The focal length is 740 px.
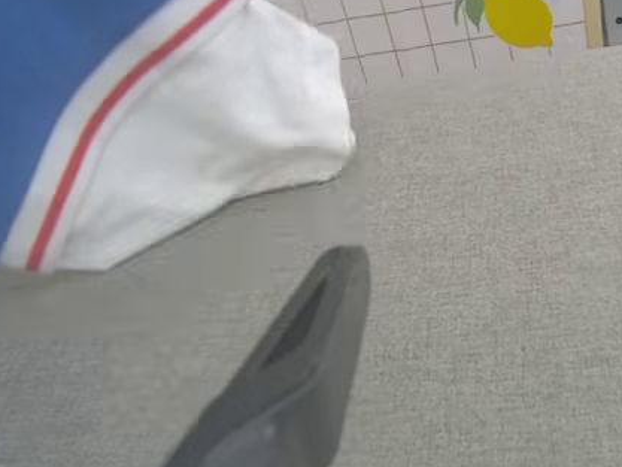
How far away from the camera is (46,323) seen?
311 millimetres

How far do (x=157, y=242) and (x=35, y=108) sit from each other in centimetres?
7.6

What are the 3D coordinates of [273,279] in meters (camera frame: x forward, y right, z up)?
(0.289, -0.012, -0.017)

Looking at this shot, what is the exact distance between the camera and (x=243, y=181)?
1.106ft

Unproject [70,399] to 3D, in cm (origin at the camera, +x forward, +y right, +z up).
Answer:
(27.1, -7.7, -5.5)

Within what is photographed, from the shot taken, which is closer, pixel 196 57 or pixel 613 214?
pixel 613 214

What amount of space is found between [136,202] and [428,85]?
170mm

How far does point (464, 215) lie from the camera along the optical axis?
0.283 metres

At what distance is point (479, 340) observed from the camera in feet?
0.747

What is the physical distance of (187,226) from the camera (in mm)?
337

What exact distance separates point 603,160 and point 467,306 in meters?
0.098

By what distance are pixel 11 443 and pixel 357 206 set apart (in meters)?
0.146

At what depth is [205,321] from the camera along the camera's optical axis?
0.920 ft

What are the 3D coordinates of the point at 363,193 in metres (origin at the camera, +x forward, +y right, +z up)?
(0.319, 0.023, 0.018)

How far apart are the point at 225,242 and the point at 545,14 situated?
67.9 centimetres

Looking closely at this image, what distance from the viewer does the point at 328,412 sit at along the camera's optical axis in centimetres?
8.9

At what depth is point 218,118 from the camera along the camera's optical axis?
31.1 centimetres

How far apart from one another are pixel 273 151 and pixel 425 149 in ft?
0.226

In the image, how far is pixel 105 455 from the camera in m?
0.244
